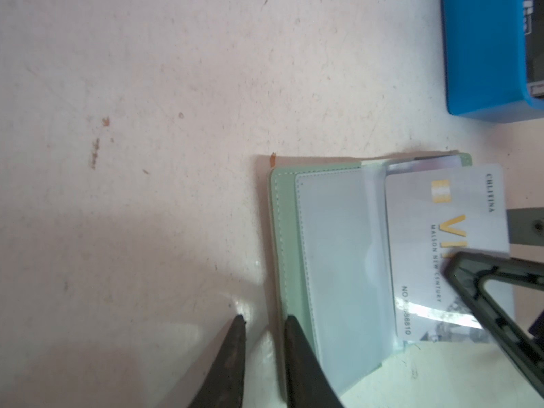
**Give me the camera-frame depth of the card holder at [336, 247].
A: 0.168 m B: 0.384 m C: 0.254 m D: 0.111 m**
D

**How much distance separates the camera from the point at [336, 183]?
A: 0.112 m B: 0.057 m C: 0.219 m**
A

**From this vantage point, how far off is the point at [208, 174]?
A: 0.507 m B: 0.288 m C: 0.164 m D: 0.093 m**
D

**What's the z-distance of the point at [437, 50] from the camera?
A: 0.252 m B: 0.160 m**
B

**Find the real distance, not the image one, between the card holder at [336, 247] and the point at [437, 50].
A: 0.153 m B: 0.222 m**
A

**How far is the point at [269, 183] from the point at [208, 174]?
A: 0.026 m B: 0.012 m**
A

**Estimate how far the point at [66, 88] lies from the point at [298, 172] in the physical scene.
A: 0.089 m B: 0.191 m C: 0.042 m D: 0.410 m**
A

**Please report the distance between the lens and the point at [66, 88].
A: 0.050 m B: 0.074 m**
B

